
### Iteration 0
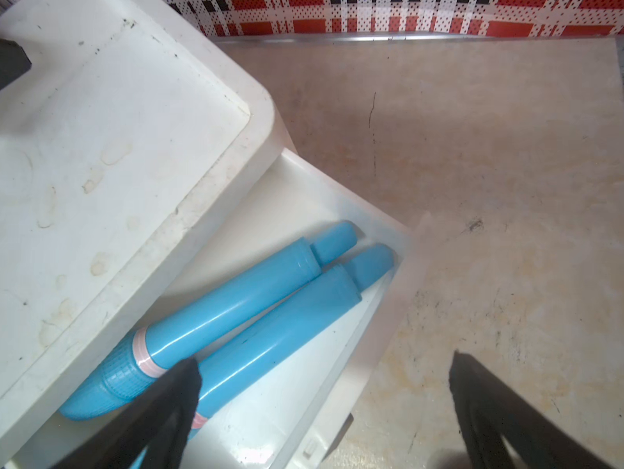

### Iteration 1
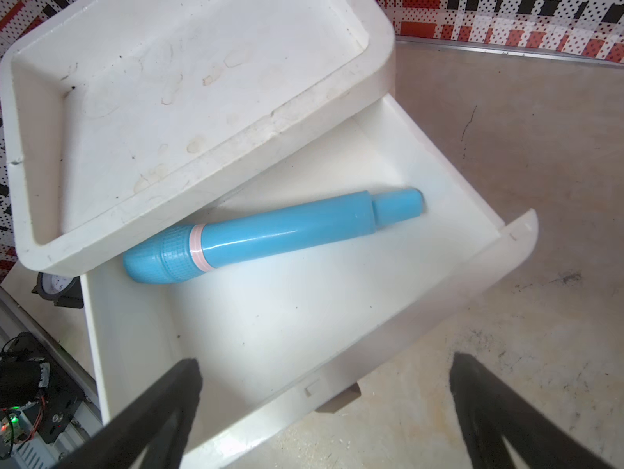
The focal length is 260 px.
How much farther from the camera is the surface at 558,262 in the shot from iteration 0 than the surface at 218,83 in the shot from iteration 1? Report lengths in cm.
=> 13.4 cm
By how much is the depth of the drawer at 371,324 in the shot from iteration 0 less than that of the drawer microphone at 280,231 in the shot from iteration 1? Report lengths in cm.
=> 4.6 cm
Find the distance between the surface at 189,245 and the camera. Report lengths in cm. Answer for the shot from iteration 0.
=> 16.2 cm
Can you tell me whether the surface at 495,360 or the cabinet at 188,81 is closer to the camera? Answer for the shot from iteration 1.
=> the cabinet at 188,81
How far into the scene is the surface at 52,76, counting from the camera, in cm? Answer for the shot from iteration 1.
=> 23.8 cm
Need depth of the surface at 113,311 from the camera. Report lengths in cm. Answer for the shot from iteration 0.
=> 15.0 cm
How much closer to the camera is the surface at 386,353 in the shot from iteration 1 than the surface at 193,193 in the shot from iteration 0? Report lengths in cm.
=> 2.8 cm
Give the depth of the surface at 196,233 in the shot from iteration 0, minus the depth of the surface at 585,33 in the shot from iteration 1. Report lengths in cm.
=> -22.1 cm
